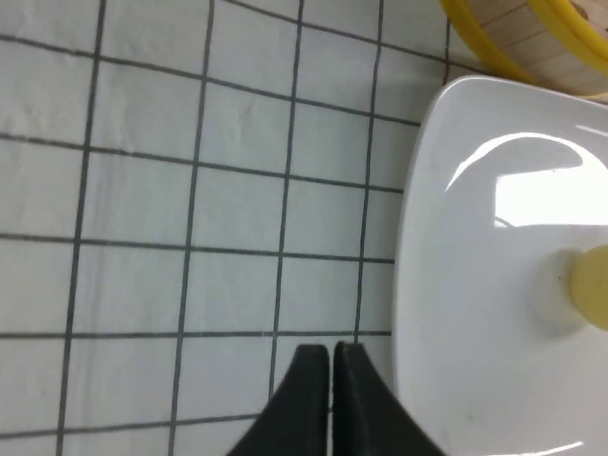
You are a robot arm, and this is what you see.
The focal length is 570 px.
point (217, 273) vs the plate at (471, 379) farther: The plate at (471, 379).
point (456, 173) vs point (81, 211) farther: Point (456, 173).
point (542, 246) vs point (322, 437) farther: Point (542, 246).
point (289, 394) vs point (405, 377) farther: Point (405, 377).
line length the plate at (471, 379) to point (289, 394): 27.0 centimeters.
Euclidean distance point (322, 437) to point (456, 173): 27.1 centimeters.
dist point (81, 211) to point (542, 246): 27.1 centimeters.
